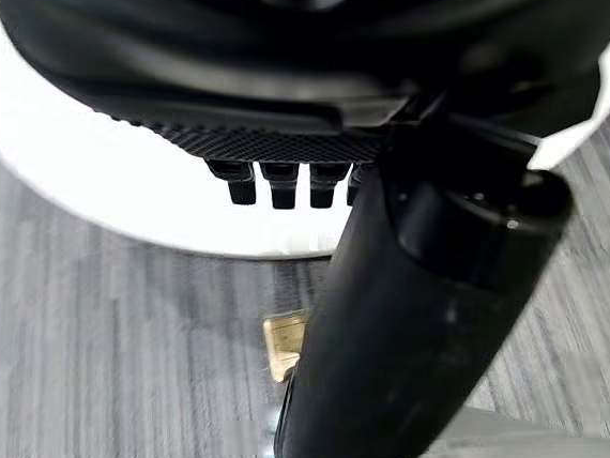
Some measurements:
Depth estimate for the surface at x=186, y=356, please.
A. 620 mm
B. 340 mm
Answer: A
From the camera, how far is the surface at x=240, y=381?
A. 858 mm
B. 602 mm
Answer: B
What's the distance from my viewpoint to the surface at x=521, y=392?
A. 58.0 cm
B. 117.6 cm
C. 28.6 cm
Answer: A
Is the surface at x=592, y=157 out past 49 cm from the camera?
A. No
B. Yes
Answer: B
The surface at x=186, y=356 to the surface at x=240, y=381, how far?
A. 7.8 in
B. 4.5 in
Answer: B
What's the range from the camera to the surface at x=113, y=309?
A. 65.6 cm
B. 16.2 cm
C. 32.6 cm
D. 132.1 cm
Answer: A
